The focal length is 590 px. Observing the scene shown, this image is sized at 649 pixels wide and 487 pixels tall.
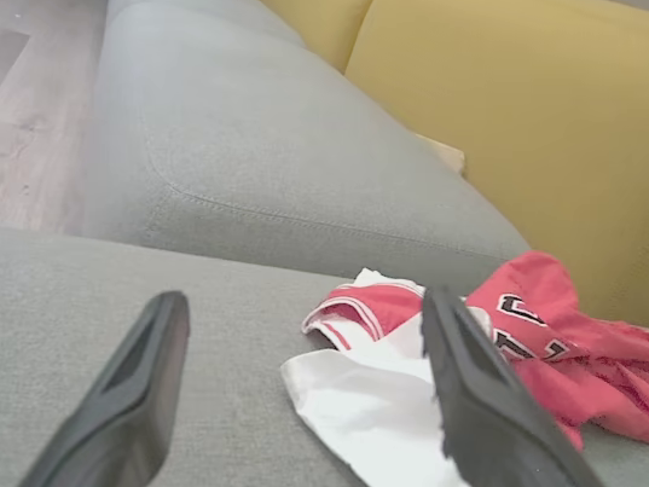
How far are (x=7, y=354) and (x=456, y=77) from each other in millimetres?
1054

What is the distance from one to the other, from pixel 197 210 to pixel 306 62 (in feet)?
2.666

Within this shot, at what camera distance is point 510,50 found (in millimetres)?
1028

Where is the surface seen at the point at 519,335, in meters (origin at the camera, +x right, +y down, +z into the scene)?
(0.112, 0.053, 0.344)

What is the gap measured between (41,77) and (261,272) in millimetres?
1582

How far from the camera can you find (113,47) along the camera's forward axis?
1163mm

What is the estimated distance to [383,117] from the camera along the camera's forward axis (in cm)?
110.1

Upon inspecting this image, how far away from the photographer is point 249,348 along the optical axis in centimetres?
31.9

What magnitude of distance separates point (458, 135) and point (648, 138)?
15.69 inches

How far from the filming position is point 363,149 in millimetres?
816

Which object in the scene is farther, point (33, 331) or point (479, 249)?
point (479, 249)

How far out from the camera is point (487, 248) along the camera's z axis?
75.1cm

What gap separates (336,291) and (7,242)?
0.681ft

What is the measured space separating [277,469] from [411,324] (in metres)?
0.104

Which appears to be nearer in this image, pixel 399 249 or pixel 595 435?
pixel 595 435

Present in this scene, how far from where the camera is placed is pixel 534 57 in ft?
3.180

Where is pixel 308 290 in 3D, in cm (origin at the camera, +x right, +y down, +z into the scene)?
(-1.1, 3.3, 41.2)

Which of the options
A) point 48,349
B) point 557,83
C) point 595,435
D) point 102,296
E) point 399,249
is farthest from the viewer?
point 557,83

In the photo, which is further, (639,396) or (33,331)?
(639,396)

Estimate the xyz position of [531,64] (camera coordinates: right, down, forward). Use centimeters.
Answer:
(33.5, -29.1, 97.6)

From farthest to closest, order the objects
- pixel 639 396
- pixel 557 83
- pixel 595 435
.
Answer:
pixel 557 83 → pixel 639 396 → pixel 595 435

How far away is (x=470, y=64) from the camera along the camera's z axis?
1.123 meters

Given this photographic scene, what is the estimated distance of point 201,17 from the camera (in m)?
1.334
